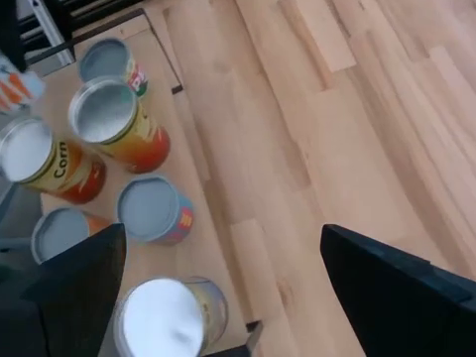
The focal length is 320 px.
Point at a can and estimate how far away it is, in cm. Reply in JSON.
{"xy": [111, 122], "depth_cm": 28.9}
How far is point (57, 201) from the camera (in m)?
0.39
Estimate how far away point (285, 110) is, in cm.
51.5
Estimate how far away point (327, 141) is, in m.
0.48
